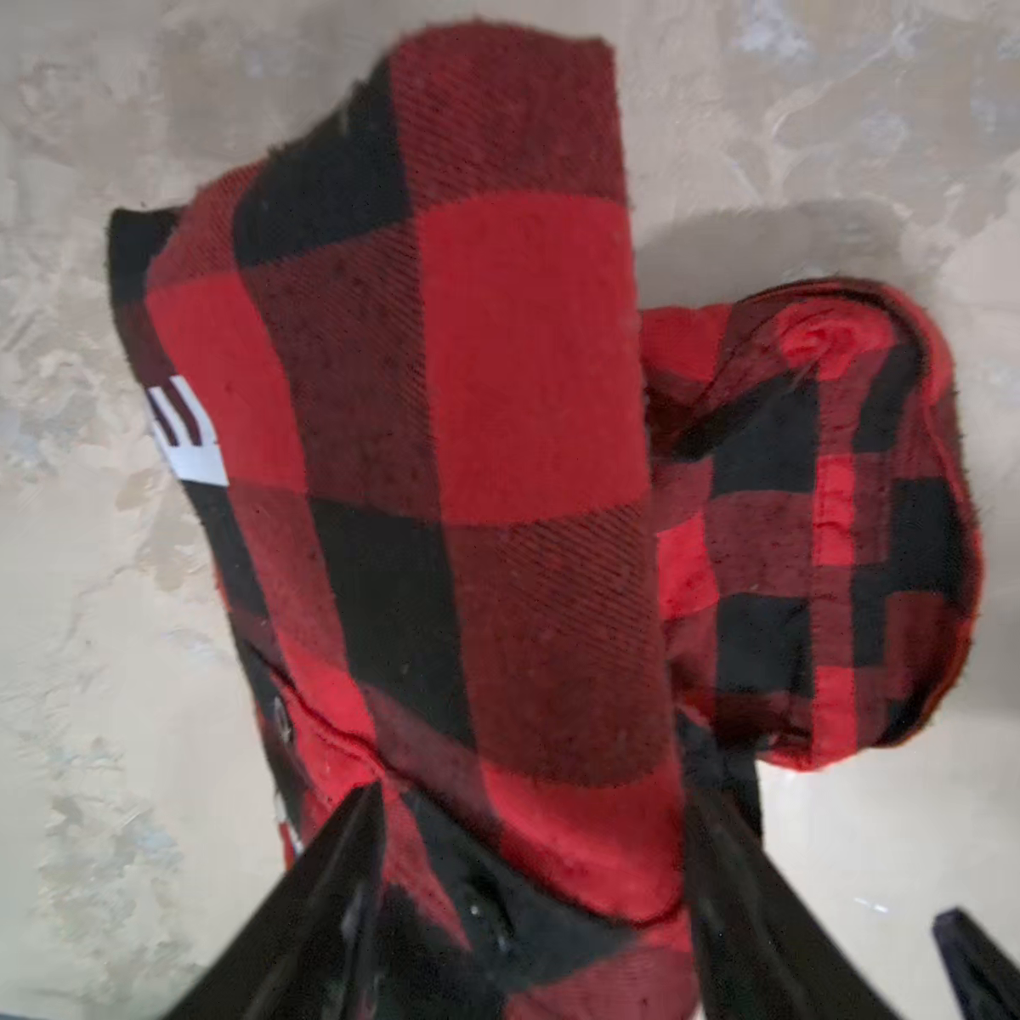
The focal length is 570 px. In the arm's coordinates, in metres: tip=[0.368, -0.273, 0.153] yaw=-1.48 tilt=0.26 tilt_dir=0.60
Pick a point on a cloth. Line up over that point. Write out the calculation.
Cloth: pixel (422, 345)
Where the gripper would land: (569, 543)
Error right in the image ≈ -0.010 m
Error up in the image ≈ 0.072 m
Image right, in the arm's axes = (cos(yaw), sin(yaw)) = (cos(-1.48), sin(-1.48)) = (0.091, -0.996)
Image up, in the arm's axes = (-sin(yaw), cos(yaw)) = (0.996, 0.091)
Move = error right · image right + error up · image up = -0.010 · (0.091, -0.996) + 0.072 · (0.996, 0.091) = (0.071, 0.017) m
New position = tip + move = (0.368, -0.273) + (0.071, 0.017) = (0.439, -0.256) m
Length of the move = √(0.071² + 0.017²) = 0.073 m
Lined up already (within 0.02 m)? 0.073 ≥ 0.02, so no
